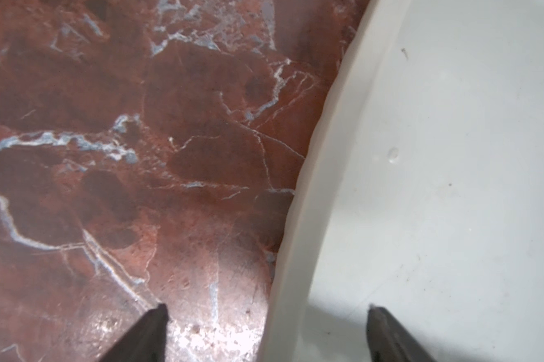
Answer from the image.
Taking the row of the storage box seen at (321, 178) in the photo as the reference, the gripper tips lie below it.
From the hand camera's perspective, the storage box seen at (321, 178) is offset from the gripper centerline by 2.1 inches up.
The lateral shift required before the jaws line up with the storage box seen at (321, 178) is 0.6 inches right.
